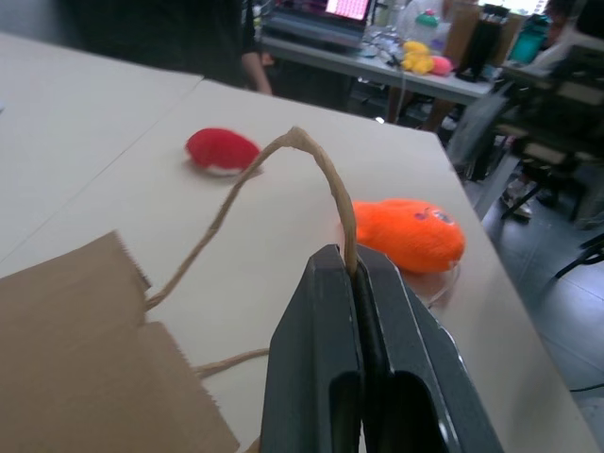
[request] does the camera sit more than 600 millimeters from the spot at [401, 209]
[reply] no
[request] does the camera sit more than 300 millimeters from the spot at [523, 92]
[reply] no
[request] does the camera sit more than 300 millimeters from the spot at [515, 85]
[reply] no
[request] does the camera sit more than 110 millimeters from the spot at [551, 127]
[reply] yes
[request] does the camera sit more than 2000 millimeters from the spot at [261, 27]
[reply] no
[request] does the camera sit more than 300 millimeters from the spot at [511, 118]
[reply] no
